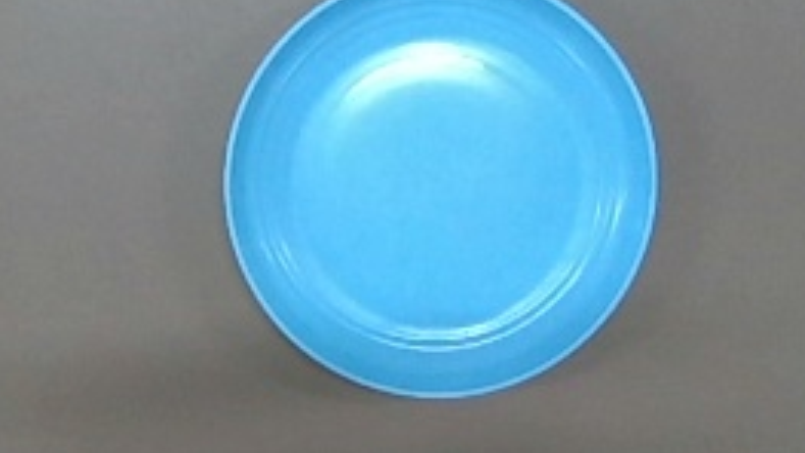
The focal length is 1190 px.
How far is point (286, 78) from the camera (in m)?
0.543
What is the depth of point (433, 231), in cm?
56.0
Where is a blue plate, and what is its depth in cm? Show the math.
Position in the image: (439, 182)
Edges: (224, 182), (659, 182)
Size in pixels = 659 - 224 = 435 px
Physical size: about 19.8 cm
Depth = focal length * physical size / size in pixels = 1190 * 19.8 / 435 = 54.2 cm
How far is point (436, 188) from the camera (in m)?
0.558
